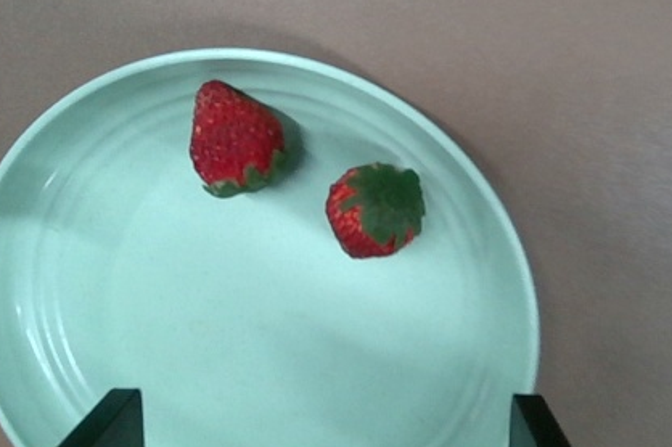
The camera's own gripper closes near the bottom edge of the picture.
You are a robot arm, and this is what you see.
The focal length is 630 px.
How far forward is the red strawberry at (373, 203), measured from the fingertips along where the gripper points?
3.7cm.
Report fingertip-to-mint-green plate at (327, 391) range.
7.6cm, roughly.
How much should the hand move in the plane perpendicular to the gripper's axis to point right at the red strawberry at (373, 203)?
1.2cm right and 5.6cm up should do it.
